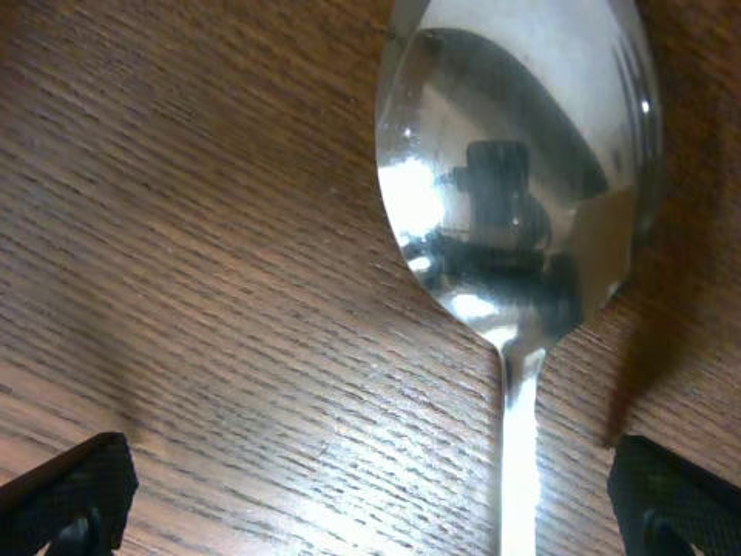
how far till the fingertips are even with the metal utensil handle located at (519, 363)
about 0.5 cm
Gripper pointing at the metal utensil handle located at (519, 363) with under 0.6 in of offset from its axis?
no
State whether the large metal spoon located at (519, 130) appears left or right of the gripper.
right
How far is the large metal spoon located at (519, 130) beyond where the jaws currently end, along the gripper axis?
about 0.7 cm
